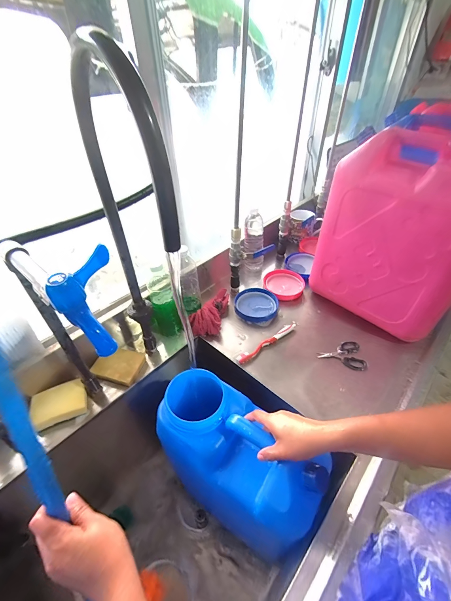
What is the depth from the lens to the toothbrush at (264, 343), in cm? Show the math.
Edge pixels: (237, 362), (296, 324)
True span across the view ≈ 17.4 cm
Span in pixels = √((296 − 237)² + (362 − 324)²) = 70 px
Focal length ≈ 270 px
Distance = focal length × true span / span in pixels = 270 × 17.4 / 70 = 67.1 cm
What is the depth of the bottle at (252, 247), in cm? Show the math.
Edge pixels: (255, 209), (250, 287)
True span across the view ≈ 25.1 cm
Span in pixels = √((255 − 250)² + (287 − 209)²) = 78 px
Distance = focal length × true span / span in pixels = 270 × 25.1 / 78 = 86.9 cm
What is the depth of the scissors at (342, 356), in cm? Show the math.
Edge pixels: (318, 354), (366, 369)
True span across the view ≈ 12.1 cm
Span in pixels = √((366 − 318)² + (369 − 354)²) = 50 px
Distance = focal length × true span / span in pixels = 270 × 12.1 / 50 = 65.3 cm
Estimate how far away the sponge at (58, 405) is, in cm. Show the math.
Edge pixels: (30, 415), (86, 393)
True span across the view ≈ 12.3 cm
Span in pixels = √((86 − 30)² + (415 − 393)²) = 60 px
Distance = focal length × true span / span in pixels = 270 × 12.3 / 60 = 55.4 cm
